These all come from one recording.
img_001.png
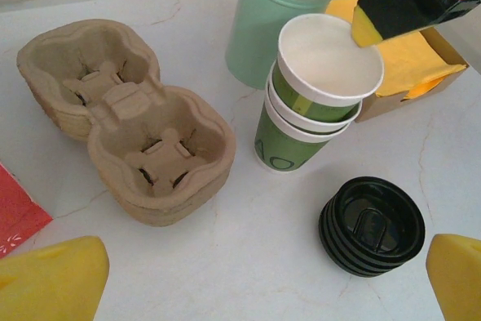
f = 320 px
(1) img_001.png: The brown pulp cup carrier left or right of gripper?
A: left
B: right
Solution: A
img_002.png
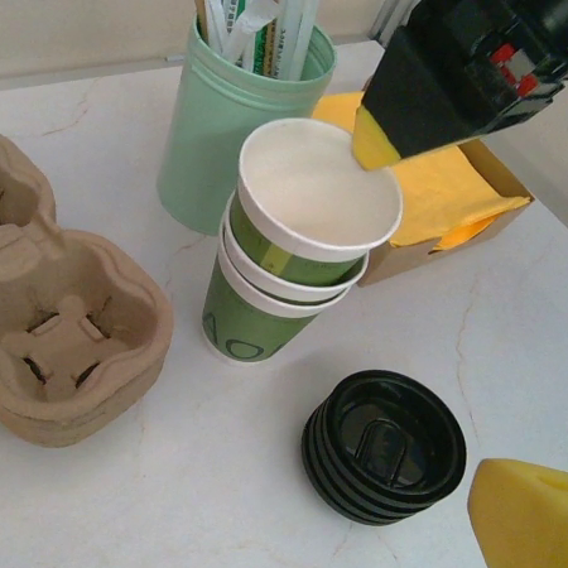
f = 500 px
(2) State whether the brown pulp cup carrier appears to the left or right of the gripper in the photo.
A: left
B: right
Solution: A
